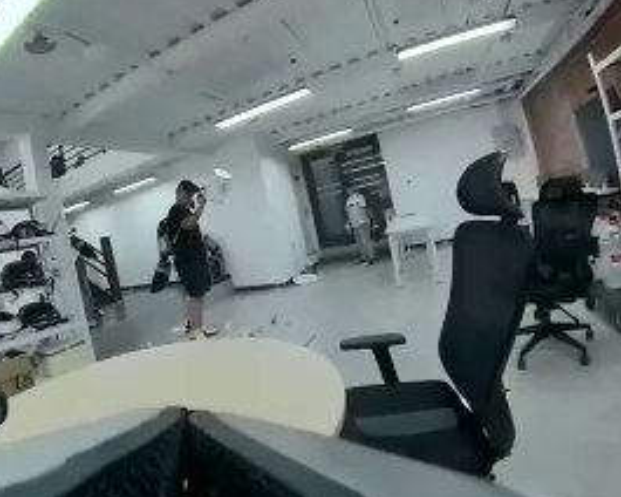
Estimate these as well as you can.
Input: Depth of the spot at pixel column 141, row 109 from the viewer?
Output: 357.7cm from the camera.
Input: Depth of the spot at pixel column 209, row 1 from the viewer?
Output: 219.0cm from the camera.
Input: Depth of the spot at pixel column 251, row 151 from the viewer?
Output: 504.7cm from the camera.
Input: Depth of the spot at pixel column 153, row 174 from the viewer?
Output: 489.4cm from the camera.
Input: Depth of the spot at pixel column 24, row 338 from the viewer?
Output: 208.7cm from the camera.
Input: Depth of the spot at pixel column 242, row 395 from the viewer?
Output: 80.6cm from the camera.
